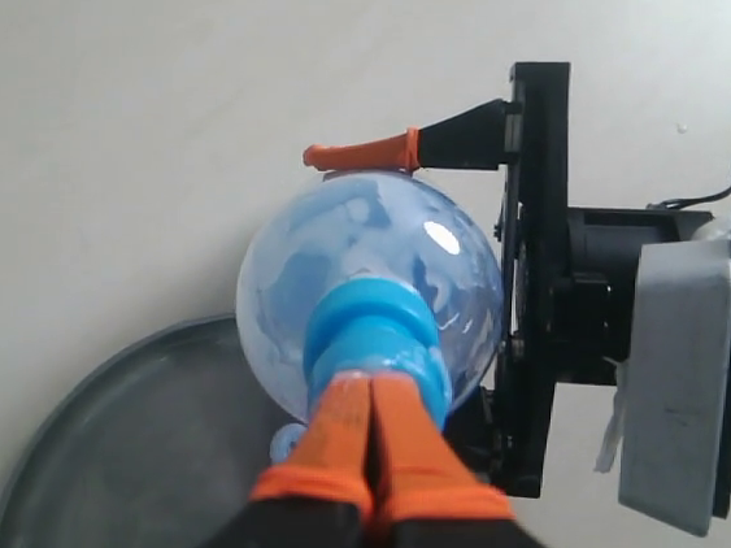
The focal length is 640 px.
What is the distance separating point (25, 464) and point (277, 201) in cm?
18.7

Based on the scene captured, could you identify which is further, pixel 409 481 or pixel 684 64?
pixel 684 64

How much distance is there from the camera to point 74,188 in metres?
0.356

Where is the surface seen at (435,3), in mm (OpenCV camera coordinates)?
(44, -168, 395)

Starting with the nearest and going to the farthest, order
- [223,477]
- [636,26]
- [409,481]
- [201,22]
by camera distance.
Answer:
[409,481] < [223,477] < [201,22] < [636,26]

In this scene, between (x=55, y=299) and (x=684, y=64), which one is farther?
(x=684, y=64)

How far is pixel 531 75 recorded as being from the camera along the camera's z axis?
19.6cm

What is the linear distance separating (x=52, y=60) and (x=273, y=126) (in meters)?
0.127

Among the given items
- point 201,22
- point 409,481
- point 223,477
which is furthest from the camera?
point 201,22

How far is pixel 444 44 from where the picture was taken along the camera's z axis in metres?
0.393

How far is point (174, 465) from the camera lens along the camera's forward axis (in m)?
0.342

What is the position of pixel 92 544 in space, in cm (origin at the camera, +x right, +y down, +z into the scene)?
(-13.8, 13.7, 33.2)

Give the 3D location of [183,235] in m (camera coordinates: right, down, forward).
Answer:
(-0.102, -0.022, 0.360)

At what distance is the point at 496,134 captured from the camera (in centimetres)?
20.1

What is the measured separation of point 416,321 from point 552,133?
0.309 ft

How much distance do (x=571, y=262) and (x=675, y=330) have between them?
1.49 inches

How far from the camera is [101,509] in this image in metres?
0.335

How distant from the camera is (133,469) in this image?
339 mm

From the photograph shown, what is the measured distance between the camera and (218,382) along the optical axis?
349mm

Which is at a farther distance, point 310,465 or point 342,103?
point 342,103

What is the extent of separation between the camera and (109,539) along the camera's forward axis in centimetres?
33.4

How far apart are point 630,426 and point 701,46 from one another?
0.335 meters

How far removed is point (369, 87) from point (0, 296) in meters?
0.236
